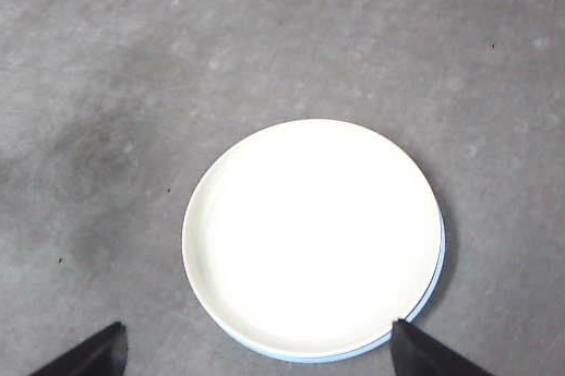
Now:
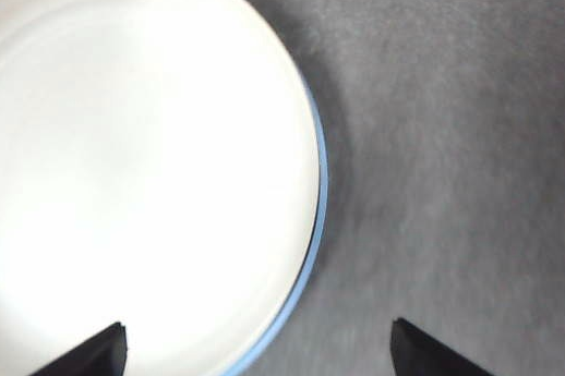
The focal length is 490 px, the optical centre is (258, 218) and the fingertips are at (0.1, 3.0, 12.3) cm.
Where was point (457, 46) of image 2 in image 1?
[528, 200]
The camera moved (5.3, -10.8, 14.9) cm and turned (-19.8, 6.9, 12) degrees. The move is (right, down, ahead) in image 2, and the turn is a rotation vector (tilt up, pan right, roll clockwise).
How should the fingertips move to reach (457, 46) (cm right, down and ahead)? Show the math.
In image 1: (528, 200)
Lens distortion: small
Corrected for the turn = (528, 200) rotated by (19.8, -6.9, -12) degrees = (449, -26)
Disparity in y = -26 − 46 = -72 px
Pixels from centre = -26 − 218 = -244 px
Depth = (focal length × move down − pixels from centre × move ahead) / disparity = (490 × (-10.8) − (-244) × 14.9) / (-72) = (-5292 − (-3635.6)) / (-72) = -1656.4 / (-72) = 23.0 cm
Right of the camera = (x − centre x) × depth / focal length = (457 − 258) × 23.0 / 490 = 9.3 cm
Down from the camera = (y − centre y) × depth / focal length = (46 − 218) × 23.0 / 490 = -8.1 cm
Offset = (right, down, depth) − fingertips = (9.3, -8.1, 23.0) − (0.1, 3.0, 12.3) = (9.2, -11.1, 10.7) cm
Between the fingers? no
